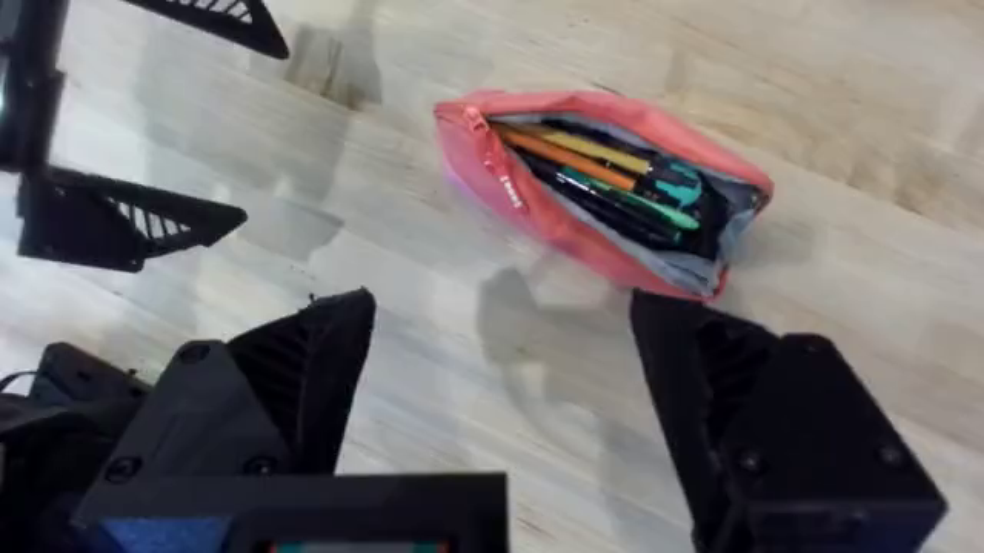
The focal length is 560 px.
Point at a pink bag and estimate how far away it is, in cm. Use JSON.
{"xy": [606, 194], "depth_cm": 39.1}
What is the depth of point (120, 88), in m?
0.484
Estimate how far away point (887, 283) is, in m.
0.402
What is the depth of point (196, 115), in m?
0.475
